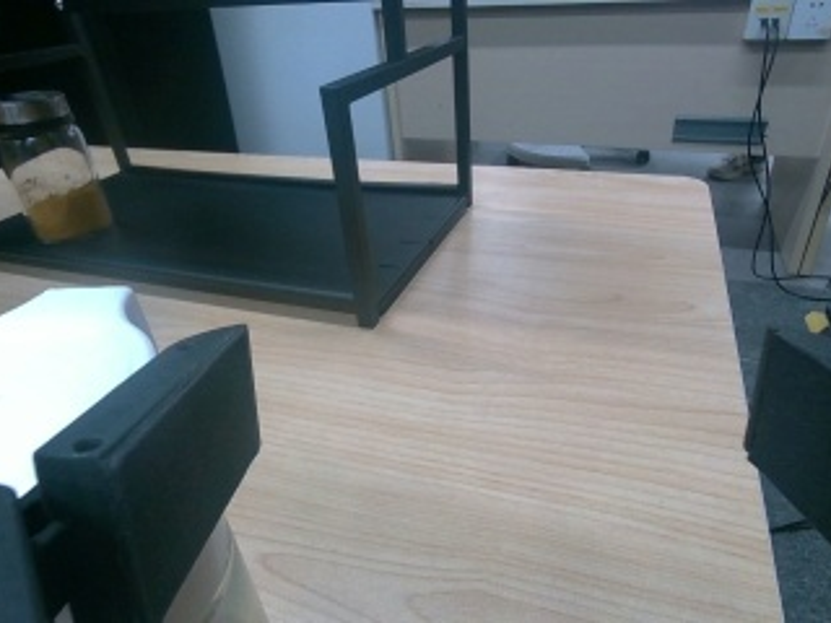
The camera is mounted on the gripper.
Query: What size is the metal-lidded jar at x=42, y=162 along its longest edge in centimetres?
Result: 12.2 cm
